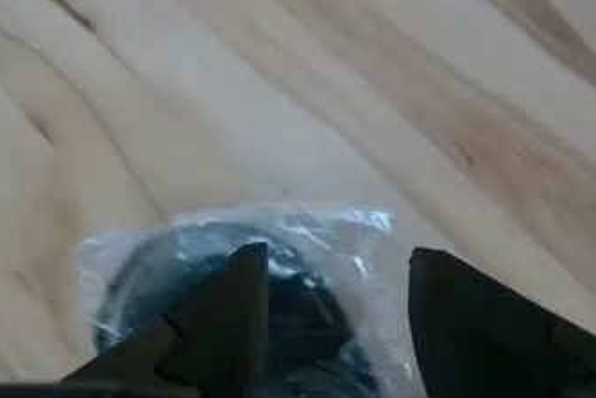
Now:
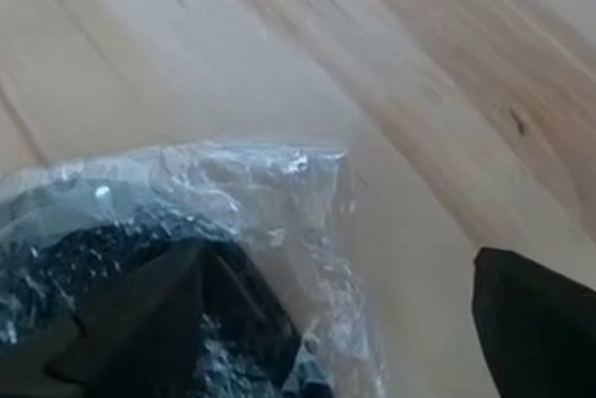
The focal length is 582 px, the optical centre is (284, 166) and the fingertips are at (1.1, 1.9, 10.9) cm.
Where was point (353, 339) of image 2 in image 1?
[391, 335]
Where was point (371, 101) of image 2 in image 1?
[371, 152]
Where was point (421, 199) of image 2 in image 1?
[414, 219]
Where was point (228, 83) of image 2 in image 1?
[280, 150]
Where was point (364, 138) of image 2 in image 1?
[370, 179]
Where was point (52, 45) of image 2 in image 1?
[162, 133]
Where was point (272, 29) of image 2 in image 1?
[304, 110]
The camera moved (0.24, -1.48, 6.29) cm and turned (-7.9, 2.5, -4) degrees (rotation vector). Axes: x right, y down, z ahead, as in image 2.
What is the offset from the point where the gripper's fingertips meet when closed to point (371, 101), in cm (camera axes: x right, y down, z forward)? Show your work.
In image 1: (371, 152)
Lens distortion: small
With the camera's turn undone = (371, 152) rotated by (7.9, -2.5, 4) degrees = (350, 77)
Parallax in y = 77 - 101 = -24 px
Pixels from centre = 77 - 166 = -89 px
Depth = (focal length · move down - pixels from centre · move ahead) / parallax = (582 · (-1.48) - (-89) · 6.29) / (-24) = (-861.36 - (-559.81)) / (-24) = -301.55 / (-24) = 12.6 cm
Right of the camera = (x - centre x) · depth / focal length = (371 - 284) · 12.6 / 582 = 1.9 cm
Down from the camera = (y - centre y) · depth / focal length = (101 - 166) · 12.6 / 582 = -1.4 cm
From the fingertips = (right, down, depth) - fingertips = (1.9, -1.4, 12.6) - (1.1, 1.9, 10.9) = (0.8, -3.3, 1.7) cm
If I closed now, would that point be between the fingertips? no
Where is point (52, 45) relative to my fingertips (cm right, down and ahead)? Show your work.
In image 1: (162, 133)
Lens distortion: small
With the camera's turn undone = (162, 133) rotated by (7.9, -2.5, 4) degrees = (138, 41)
Parallax in x = 138 - 52 = 86 px
Pixels from centre = 138 - 284 = -146 px
Depth = (focal length · move right - pixels from centre · move ahead) / parallax = (582 · 0.24 - (-146) · 6.29) / 86 = (139.68 - (-918.34)) / 86 = 1058.02 / 86 = 12.3 cm
Right of the camera = (x - centre x) · depth / focal length = (52 - 284) · 12.3 / 582 = -4.9 cm
Down from the camera = (y - centre y) · depth / focal length = (45 - 166) · 12.3 / 582 = -2.6 cm
From the fingertips = (right, down, depth) - fingertips = (-4.9, -2.6, 12.3) - (1.1, 1.9, 10.9) = (-6.0, -4.5, 1.4) cm
If I closed now, would that point be between the fingertips? no
